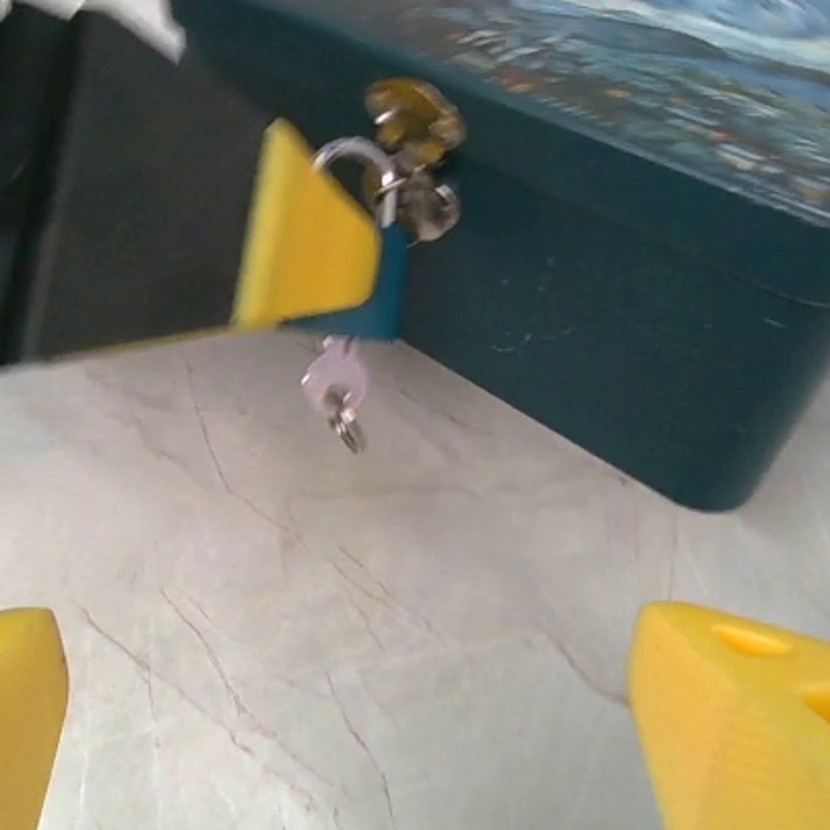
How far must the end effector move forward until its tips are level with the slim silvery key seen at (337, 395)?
About 3.2 inches along the axis.
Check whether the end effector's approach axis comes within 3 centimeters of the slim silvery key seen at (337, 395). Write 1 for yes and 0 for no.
1
